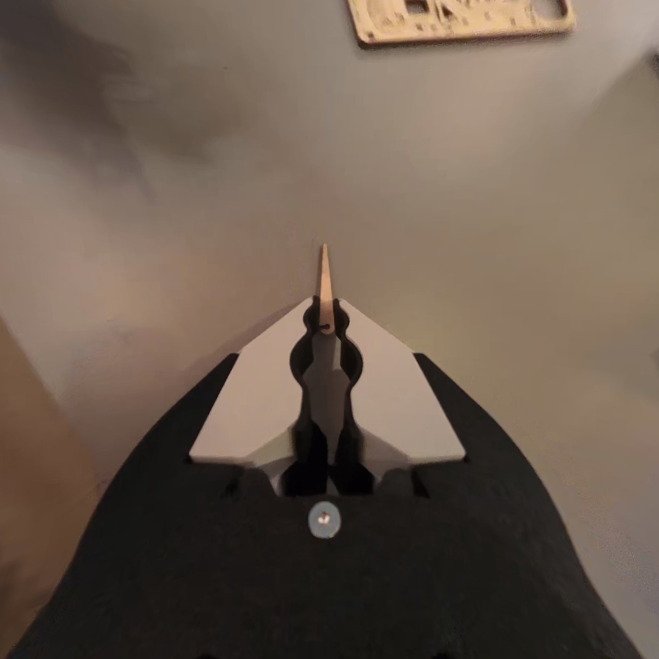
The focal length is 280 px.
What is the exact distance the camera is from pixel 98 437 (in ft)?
0.45

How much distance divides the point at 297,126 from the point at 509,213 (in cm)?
14.4

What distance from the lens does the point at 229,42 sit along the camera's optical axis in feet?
0.54

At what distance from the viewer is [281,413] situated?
0.07m

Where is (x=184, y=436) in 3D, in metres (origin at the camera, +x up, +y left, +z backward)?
(-0.026, 0.036, -0.068)

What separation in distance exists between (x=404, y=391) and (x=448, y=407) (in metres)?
0.01

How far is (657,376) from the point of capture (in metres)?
0.18

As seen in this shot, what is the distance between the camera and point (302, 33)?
171mm

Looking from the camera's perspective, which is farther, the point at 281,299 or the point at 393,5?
the point at 393,5

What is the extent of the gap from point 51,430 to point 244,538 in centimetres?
15.1

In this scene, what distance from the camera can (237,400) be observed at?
7.8 centimetres

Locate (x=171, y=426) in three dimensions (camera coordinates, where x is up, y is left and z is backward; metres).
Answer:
(-0.025, 0.041, -0.071)

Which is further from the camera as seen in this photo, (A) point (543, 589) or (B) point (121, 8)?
(B) point (121, 8)

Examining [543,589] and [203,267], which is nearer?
[543,589]

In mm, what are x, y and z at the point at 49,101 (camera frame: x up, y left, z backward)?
(122, 150, -148)

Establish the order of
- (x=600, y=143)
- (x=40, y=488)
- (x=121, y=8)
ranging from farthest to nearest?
1. (x=600, y=143)
2. (x=121, y=8)
3. (x=40, y=488)

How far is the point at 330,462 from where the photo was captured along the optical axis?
15.0cm

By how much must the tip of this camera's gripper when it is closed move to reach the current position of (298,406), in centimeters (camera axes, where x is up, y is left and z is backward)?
(-3.6, 0.8, 7.6)

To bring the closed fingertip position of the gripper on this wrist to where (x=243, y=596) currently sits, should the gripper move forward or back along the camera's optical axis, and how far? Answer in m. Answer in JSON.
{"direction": "back", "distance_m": 0.111}

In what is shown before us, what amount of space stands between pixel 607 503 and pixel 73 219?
0.34m

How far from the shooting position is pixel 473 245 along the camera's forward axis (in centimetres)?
17.4

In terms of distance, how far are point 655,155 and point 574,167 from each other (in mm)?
69

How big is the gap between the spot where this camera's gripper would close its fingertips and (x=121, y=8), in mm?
205

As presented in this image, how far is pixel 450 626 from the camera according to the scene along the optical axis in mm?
38

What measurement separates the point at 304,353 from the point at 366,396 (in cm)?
3.2

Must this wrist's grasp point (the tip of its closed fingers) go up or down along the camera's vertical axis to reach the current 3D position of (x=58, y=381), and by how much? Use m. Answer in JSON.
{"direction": "down", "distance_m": 0.041}

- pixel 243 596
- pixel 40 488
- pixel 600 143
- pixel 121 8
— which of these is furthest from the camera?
pixel 600 143
